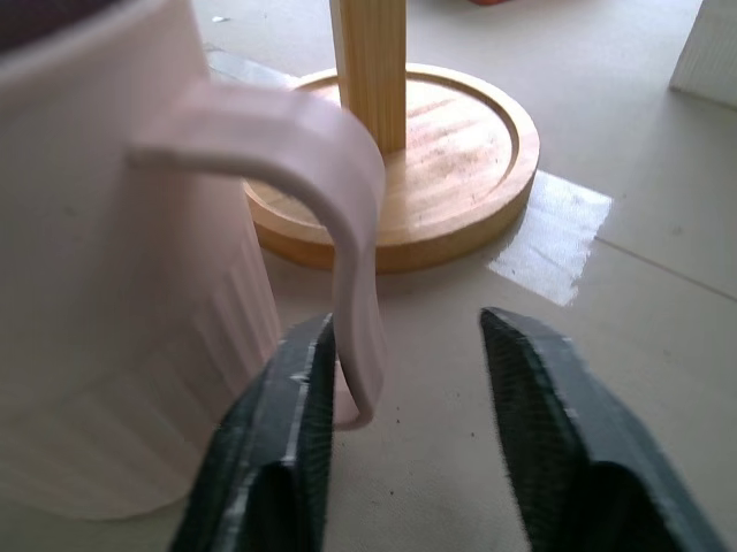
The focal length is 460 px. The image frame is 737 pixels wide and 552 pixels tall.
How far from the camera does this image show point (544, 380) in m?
0.07

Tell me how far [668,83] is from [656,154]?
0.07m

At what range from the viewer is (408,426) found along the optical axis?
0.12 meters

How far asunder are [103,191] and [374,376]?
0.190 ft

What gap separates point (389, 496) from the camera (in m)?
0.11

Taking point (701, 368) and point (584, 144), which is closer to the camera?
point (701, 368)

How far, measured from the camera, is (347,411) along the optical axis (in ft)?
0.38

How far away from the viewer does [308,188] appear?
66 millimetres

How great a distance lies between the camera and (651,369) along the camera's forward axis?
0.419 feet

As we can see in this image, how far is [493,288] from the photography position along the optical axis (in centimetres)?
15.1

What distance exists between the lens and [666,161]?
19.2 cm

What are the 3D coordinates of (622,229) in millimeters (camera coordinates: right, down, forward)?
(96, -17, 165)

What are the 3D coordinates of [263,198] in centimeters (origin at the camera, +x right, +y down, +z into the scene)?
(-3.8, -3.0, 17.5)

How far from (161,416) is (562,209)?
0.15 m

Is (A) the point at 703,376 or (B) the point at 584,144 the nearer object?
(A) the point at 703,376

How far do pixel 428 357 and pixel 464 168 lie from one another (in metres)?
0.09

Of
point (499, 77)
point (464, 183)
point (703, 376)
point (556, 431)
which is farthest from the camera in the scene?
point (499, 77)

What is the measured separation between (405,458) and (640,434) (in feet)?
0.21

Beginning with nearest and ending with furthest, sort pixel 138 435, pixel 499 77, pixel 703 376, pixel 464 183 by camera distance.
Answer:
pixel 138 435, pixel 703 376, pixel 464 183, pixel 499 77

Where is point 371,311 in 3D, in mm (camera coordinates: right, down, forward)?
(2, 6, 81)

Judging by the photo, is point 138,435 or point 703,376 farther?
point 703,376

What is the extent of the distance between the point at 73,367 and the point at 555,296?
133 millimetres

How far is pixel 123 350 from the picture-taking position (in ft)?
0.25
